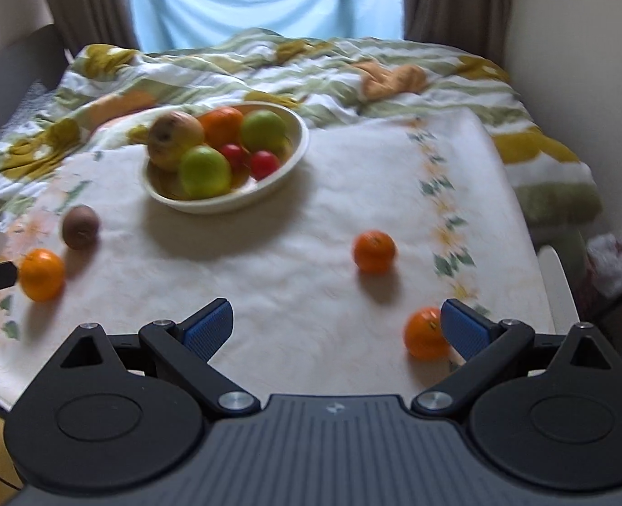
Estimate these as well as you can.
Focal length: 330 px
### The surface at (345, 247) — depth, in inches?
It's roughly 11.6 inches from the lens.

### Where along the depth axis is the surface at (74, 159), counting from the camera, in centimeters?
I'd say 45.2 centimeters.

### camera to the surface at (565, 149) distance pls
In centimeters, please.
Somewhere near 46.9 centimeters.

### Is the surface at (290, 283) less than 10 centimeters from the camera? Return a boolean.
false

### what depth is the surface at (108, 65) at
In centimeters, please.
Somewhere near 89.5 centimeters.

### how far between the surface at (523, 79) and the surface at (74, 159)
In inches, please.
Estimated: 52.8 inches.

